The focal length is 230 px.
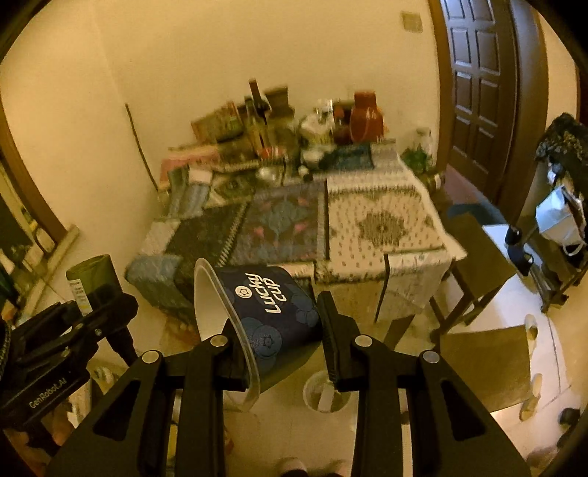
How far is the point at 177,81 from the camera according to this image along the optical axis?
2.481ft

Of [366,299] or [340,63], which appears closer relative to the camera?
[366,299]

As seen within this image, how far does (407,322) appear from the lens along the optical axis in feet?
1.864

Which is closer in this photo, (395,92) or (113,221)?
(395,92)

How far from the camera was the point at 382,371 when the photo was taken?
59mm

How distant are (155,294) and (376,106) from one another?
79.8 centimetres

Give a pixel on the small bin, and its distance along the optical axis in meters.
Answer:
(325, 393), 0.748 meters

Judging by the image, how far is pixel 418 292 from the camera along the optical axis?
39.0cm

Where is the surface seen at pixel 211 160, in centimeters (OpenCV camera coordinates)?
(-27.1, -29.5, 74.3)

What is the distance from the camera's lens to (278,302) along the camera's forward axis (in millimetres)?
88

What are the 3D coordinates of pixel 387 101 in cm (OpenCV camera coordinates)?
(42.9, -60.2, 75.7)

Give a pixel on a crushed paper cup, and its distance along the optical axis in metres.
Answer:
(257, 311), 0.080 metres

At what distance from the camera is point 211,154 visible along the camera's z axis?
74.5 cm

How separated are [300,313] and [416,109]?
1.063 meters

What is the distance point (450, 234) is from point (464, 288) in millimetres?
220

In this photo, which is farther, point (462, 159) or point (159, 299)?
point (462, 159)

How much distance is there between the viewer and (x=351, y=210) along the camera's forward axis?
46.5 centimetres

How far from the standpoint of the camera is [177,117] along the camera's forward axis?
0.895 meters

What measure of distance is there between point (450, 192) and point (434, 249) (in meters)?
1.603
